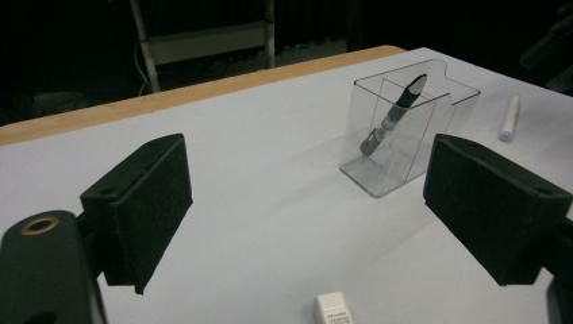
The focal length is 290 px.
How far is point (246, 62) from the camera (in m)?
2.38
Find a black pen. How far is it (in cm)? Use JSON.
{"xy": [412, 91], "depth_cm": 21.4}
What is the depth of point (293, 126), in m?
0.40
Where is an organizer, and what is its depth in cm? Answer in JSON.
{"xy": [380, 172], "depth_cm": 27.6}
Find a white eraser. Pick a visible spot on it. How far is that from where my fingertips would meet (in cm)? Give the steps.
Where the fingertips would meet: pixel (312, 167), depth ≈ 11.2 cm
White eraser: pixel (331, 307), depth ≈ 19.1 cm
Ahead = object depth - fingertip depth = 19.1 - 11.2 = 7.9 cm
Right of the fingertips ≈ 2.0 cm
Down from the fingertips ≈ 9.3 cm
Straight-line distance = √(ahead² + right² + down²) = √(7.9² + 2.0² + 9.3²) = 12.4 cm
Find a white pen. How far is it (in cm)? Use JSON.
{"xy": [508, 126], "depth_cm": 38.8}
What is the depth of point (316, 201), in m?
0.29
